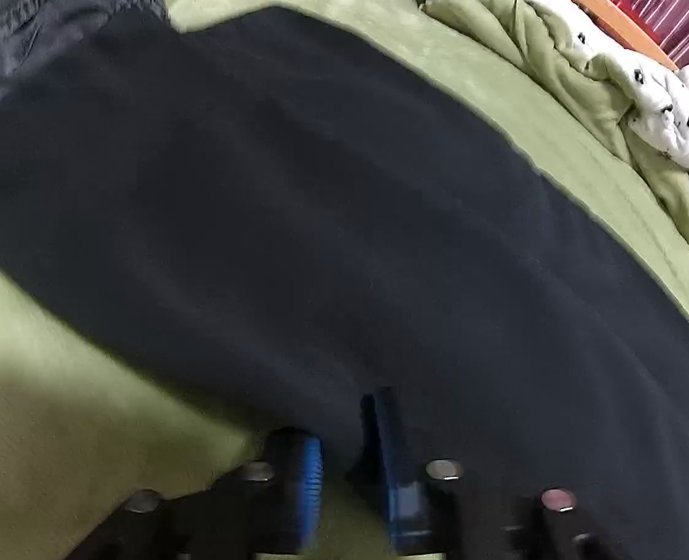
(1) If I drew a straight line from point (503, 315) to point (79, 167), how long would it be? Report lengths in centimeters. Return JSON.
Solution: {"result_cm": 19.2}
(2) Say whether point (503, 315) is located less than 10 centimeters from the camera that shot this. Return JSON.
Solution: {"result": false}
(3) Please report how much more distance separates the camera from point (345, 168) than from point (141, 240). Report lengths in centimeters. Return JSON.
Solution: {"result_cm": 5.3}
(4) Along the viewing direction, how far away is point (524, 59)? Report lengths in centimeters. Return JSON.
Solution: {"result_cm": 50.9}
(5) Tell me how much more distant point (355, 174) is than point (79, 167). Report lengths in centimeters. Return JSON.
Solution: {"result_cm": 5.1}
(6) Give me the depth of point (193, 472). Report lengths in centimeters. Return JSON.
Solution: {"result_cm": 10.0}
